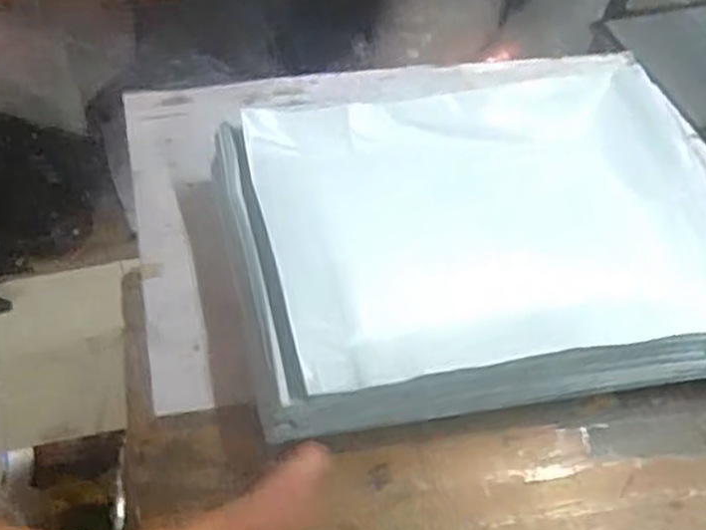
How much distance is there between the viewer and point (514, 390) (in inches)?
29.48

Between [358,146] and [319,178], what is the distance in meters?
0.056

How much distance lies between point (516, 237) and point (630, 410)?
210mm

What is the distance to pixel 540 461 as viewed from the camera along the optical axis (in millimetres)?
746

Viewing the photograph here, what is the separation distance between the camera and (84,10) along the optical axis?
187.6 cm

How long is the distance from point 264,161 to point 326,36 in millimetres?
1468

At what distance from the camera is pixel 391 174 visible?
0.874 meters

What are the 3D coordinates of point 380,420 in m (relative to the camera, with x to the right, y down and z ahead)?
(0.023, 0.146, 0.733)

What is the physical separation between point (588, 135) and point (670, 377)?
0.268m

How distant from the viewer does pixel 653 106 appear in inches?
35.08

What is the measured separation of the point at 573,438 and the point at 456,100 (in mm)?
387

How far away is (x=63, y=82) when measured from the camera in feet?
6.312

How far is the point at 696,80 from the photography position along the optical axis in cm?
172.2

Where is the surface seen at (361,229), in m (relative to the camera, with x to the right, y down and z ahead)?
(0.006, -0.035, 0.851)

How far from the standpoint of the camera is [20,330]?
178.8 centimetres

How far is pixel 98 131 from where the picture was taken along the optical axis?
197.0cm

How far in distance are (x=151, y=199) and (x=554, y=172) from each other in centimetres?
44.4

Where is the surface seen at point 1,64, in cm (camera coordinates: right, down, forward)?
(-85.2, -48.1, 186.8)
